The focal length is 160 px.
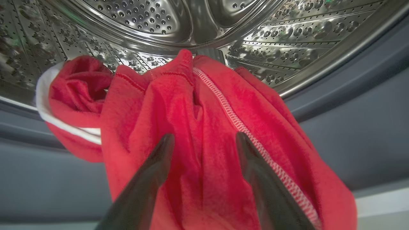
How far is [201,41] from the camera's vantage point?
1.108ft

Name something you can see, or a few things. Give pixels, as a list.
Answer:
- shiny perforated steel drum (159, 19)
- grey gasket (351, 127)

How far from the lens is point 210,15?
0.995 ft

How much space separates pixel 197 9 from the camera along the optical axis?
0.29m
